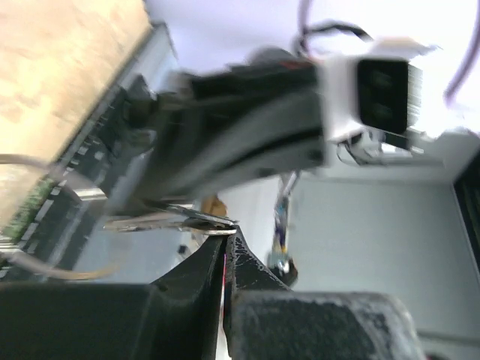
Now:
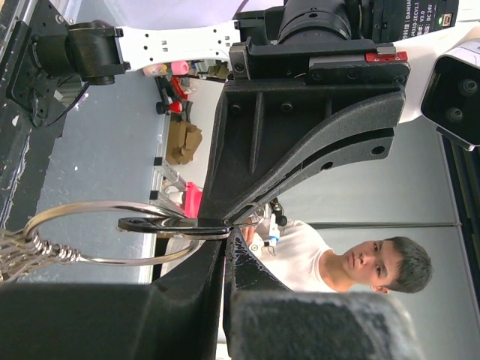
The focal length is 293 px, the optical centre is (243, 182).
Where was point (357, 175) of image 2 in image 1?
[380, 270]
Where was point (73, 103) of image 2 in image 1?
[140, 151]
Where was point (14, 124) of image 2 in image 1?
[97, 158]
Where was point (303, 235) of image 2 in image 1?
hidden
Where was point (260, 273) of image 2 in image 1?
on the gripper
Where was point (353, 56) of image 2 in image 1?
moved
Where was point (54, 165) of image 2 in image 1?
[114, 198]
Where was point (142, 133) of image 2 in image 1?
hidden
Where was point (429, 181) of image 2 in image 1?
[460, 288]
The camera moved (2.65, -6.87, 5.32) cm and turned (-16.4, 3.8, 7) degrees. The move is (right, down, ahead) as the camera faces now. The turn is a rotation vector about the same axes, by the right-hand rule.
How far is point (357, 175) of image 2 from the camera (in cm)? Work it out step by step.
In image 1: (380, 270)
Lens distortion: small
With the camera's turn undone = (380, 270) rotated by (16.4, -3.8, -7) degrees = (357, 168)
Parallax in y = 168 - 175 = -7 px, too small to triangulate
Depth ~ 306.4 cm
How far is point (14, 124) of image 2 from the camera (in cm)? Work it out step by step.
In image 1: (97, 158)
Lens distortion: small
With the camera's turn undone = (97, 158) rotated by (16.4, -3.8, -7) degrees = (55, 88)
Parallax in x = 55 - 14 = 41 px
Pixels from centre = 55 - 243 = -188 px
Depth = (focal length * move right - pixels from centre * move ahead) / parallax = (293 * 2.65 - (-188) * 5.32) / 41 = (776.45 - (-1000.16)) / 41 = 1776.61 / 41 = 43.3 cm
